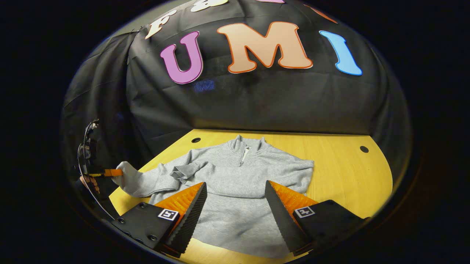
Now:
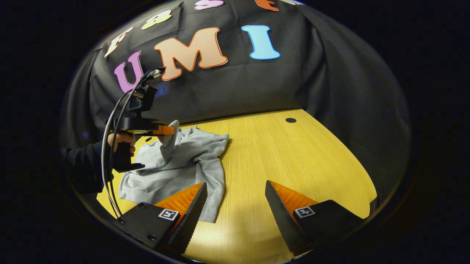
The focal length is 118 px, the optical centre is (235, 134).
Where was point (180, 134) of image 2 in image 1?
[242, 144]
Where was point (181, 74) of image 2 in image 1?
[255, 69]
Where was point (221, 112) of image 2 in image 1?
[296, 125]
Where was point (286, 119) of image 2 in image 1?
[360, 147]
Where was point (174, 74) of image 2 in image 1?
[246, 67]
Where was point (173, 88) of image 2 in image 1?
[242, 84]
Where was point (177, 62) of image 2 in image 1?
[251, 52]
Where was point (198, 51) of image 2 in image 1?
[278, 45]
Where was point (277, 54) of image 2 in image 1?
[360, 71]
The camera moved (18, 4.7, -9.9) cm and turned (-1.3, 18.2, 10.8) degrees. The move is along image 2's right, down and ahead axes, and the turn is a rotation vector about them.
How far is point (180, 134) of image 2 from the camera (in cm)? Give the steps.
In image 1: (242, 144)
Lens distortion: too large to triangulate
Estimated depth ≈ 58.0 cm
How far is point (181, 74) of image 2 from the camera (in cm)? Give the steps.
In image 1: (255, 69)
Lens distortion: too large to triangulate
Estimated depth ≈ 51.8 cm
